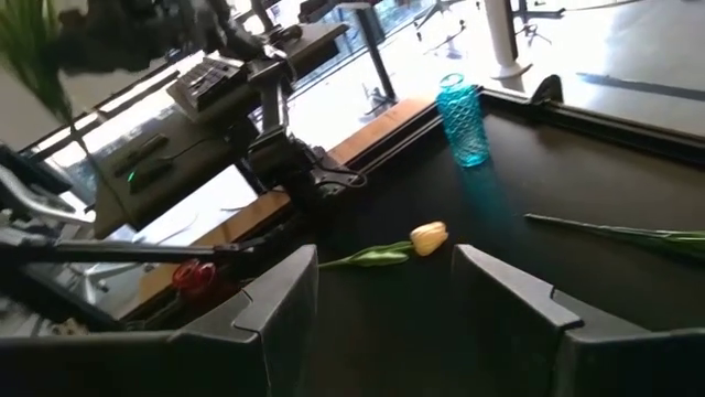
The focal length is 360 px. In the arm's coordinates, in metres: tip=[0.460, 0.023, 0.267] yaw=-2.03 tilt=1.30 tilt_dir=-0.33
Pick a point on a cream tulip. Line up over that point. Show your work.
Cream tulip: pixel (427, 236)
Spot straight below the gripper: below the image
Error right in the image: about -0.027 m
Error up in the image: about 0.251 m
Image right, in the arm's axes = (cos(yaw), sin(yaw)) = (cos(-2.03), sin(-2.03)) = (-0.443, -0.896)
Image up, in the arm's axes = (-sin(yaw), cos(yaw)) = (0.896, -0.443)
Move = error right * image right + error up * image up = -0.027 * (-0.443, -0.896) + 0.251 * (0.896, -0.443) = (0.237, -0.087) m
New position = tip + move = (0.460, 0.023) + (0.237, -0.087) = (0.697, -0.064) m
Distance to move = sqrt(0.237^2 + (-0.087)^2) = 0.252 m
Lined up before the move (within 0.02 m)? 0.252 >= 0.02, so no
